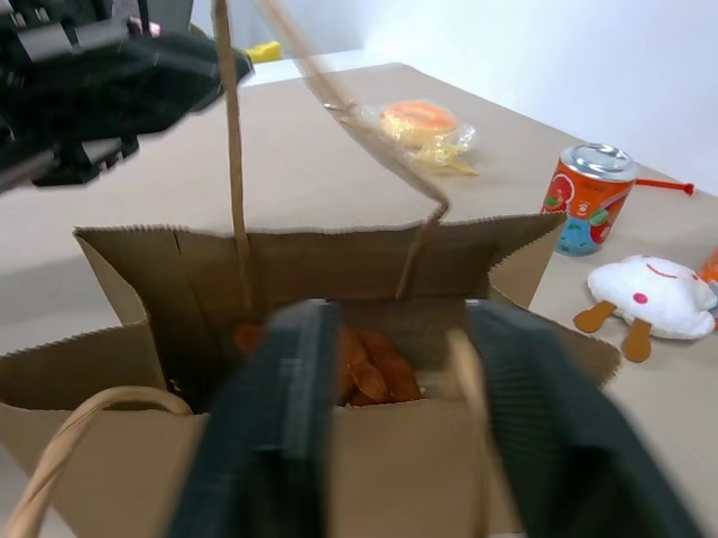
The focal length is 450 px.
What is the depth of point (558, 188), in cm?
40.4
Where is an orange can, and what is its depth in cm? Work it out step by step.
Position in the image: (595, 178)
Endpoints: (551, 182), (617, 215)
Size in the image = √((617 - 551)² + (215 - 182)²) = 74 px
Actual size ≈ 6.4 cm
Distance = focal length × actual size / size in the image = 450 × 6.4 / 74 = 38.9 cm
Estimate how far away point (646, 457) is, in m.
0.061
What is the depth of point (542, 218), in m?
0.193
